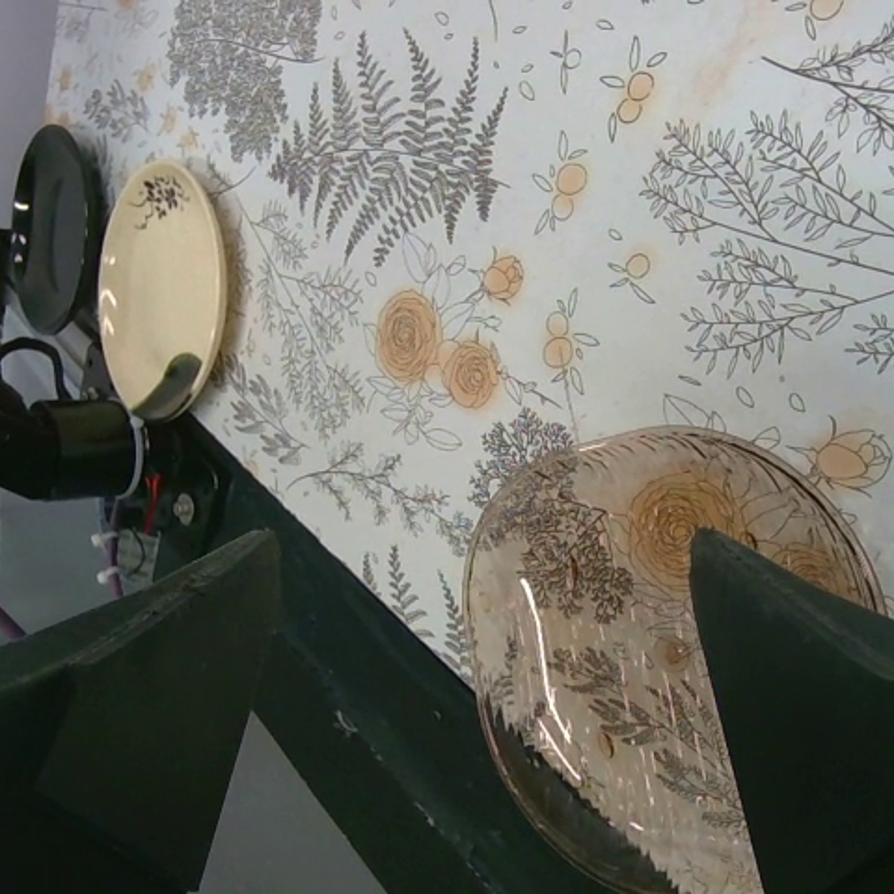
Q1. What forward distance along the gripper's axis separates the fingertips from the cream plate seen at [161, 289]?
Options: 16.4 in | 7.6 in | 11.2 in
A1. 11.2 in

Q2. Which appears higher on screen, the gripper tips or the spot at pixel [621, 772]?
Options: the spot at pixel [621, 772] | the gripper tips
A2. the gripper tips

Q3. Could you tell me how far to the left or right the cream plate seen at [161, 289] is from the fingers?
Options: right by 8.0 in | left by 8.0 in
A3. left by 8.0 in

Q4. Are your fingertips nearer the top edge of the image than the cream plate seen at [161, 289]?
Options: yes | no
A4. no

